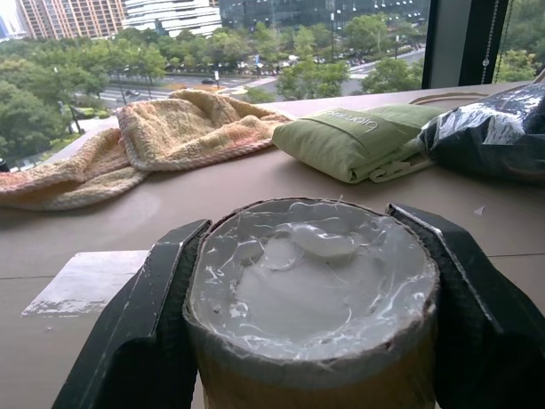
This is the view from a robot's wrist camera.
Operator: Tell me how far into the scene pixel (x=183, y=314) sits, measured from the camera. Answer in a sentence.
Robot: Along the camera's viewing axis, pixel (x=183, y=314) is 0.065 metres out.
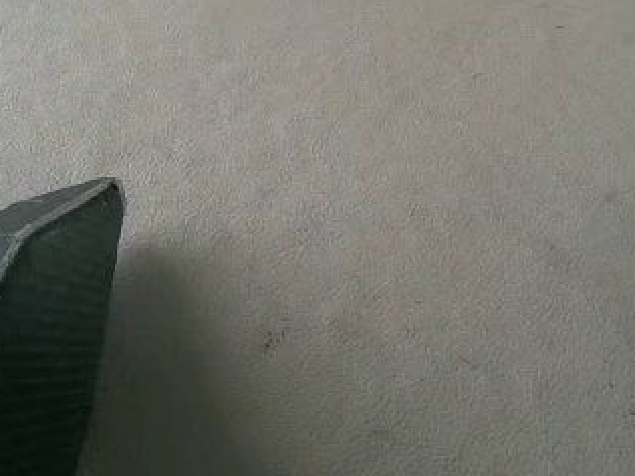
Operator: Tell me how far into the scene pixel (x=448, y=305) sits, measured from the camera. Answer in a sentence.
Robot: Along the camera's viewing axis, pixel (x=448, y=305) is 0.105 metres out.
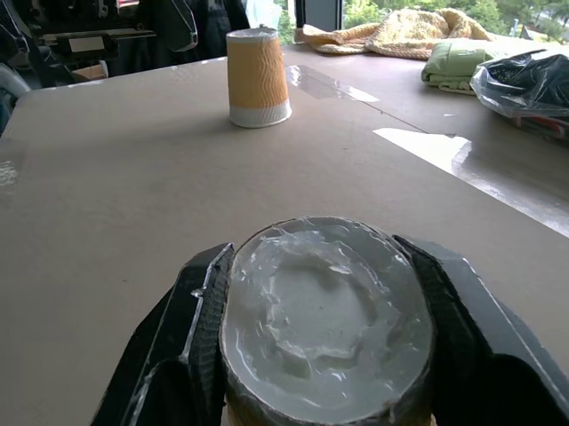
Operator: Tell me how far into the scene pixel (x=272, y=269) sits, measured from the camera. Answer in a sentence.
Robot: Along the camera's viewing axis, pixel (x=272, y=269) is 0.090 metres out.
